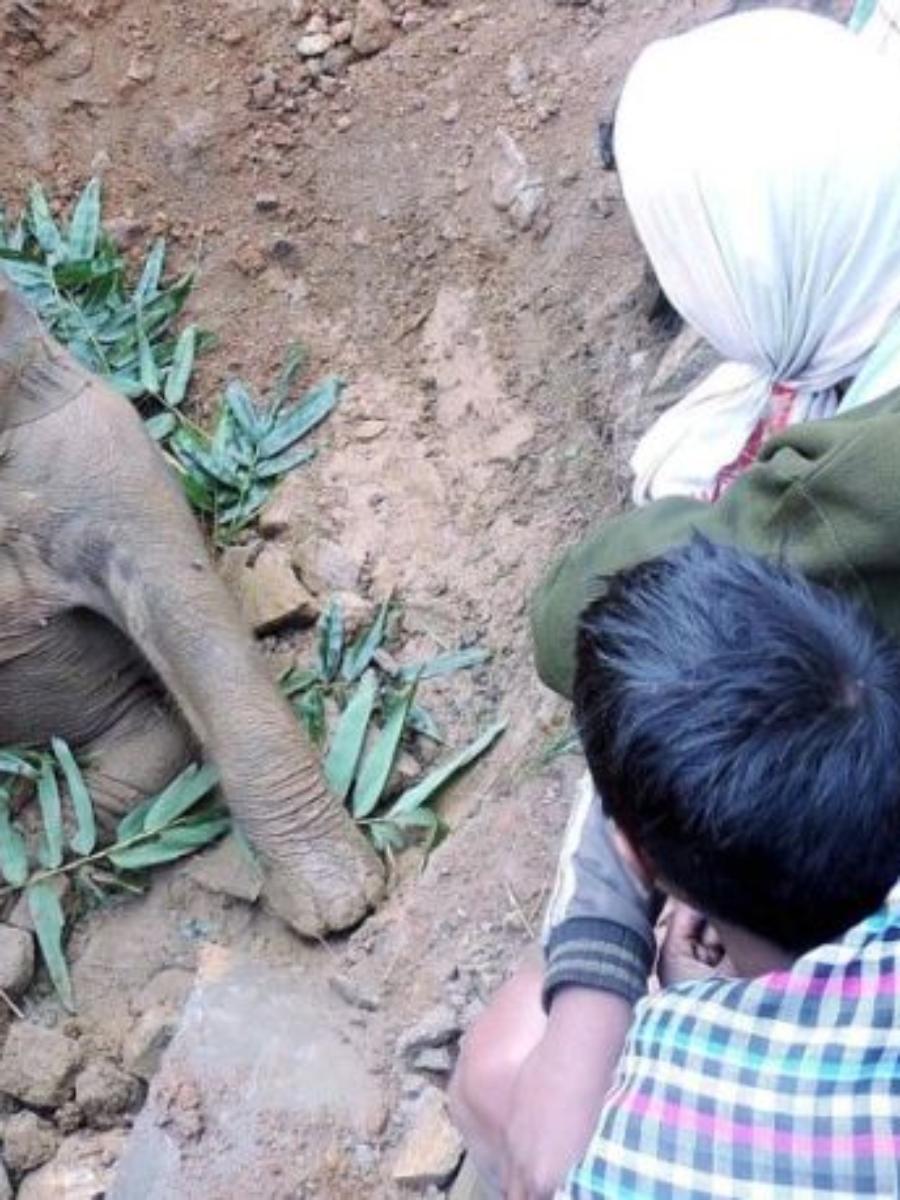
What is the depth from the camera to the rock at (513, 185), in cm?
518.0
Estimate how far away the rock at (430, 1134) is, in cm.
349.8
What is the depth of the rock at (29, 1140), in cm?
416.4
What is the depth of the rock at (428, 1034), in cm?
376.0
